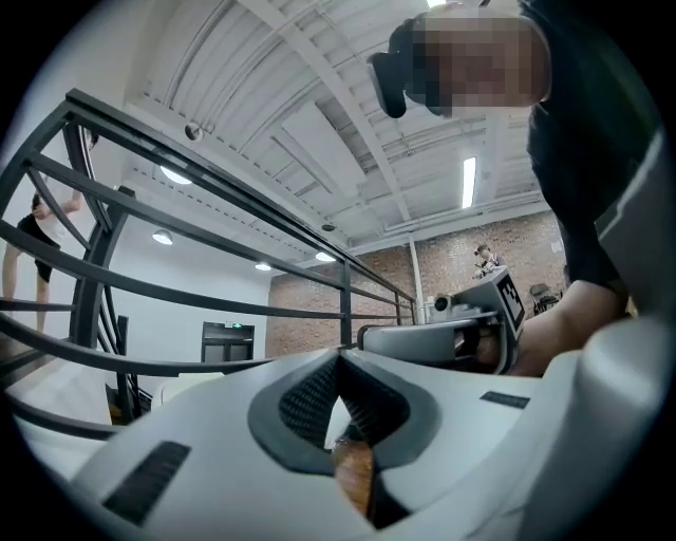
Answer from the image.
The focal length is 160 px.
point [336, 252] distance from viewpoint = 1.0 metres
point [408, 129] depth (from camera) = 2.0 metres
dist point [408, 129] to point [251, 159] = 2.8 metres
point [413, 291] range from camera = 3.9 metres
